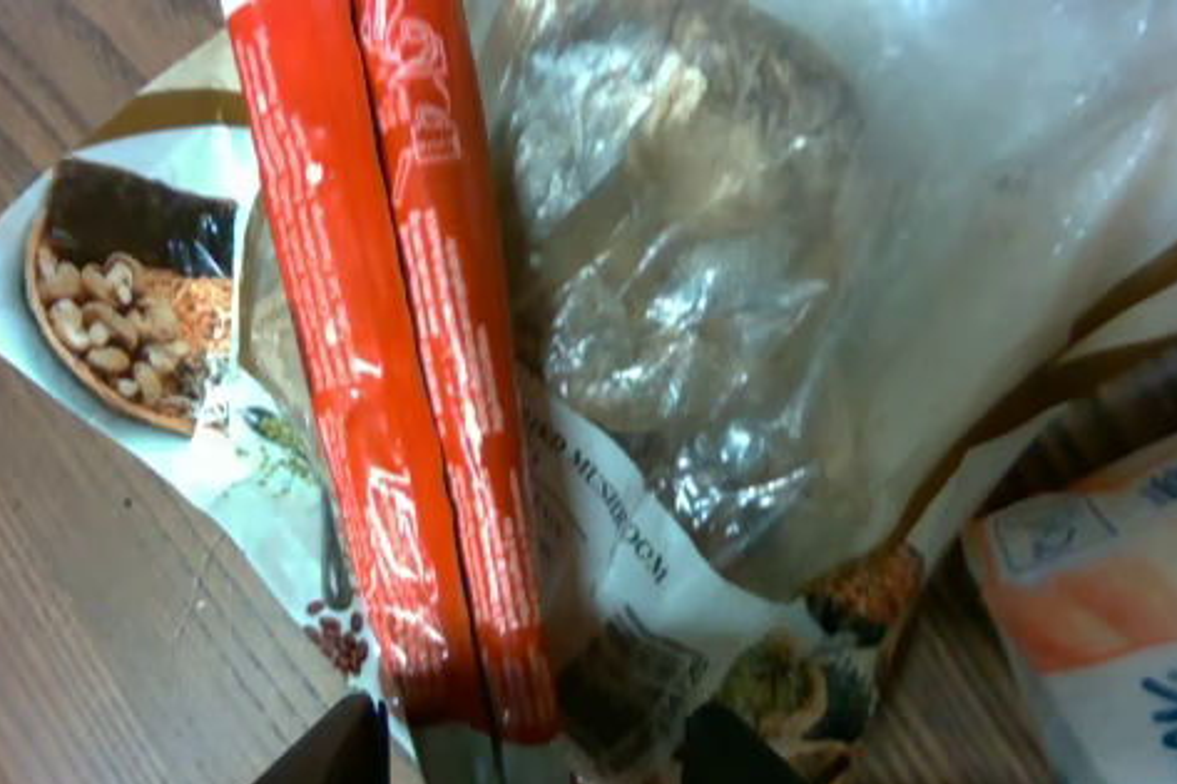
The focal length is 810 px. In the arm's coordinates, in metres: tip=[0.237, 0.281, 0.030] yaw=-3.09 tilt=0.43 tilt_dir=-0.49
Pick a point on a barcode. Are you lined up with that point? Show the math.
Barcode: at (625, 685)
Spot straight below the gripper: (541, 740)
Error right in the picture ≈ 0.008 m
Error up in the picture ≈ 0.006 m
Picture right, in the arm's axes = (cos(yaw), sin(yaw)) = (cos(-3.09), sin(-3.09)) = (-0.999, -0.052)
Picture up, in the arm's axes = (-sin(yaw), cos(yaw)) = (0.052, -0.999)
Move = error right × picture right + error up × picture up = 0.008 × (-0.999, -0.052) + 0.006 × (0.052, -0.999) = (-0.008, -0.006) m
New position = tip + move = (0.237, 0.281) + (-0.008, -0.006) = (0.229, 0.275) m
Length of the move = √((-0.008)² + (-0.006)²) = 0.010 m
Lined up (within 0.02 m)? 0.010 < 0.02, so yes
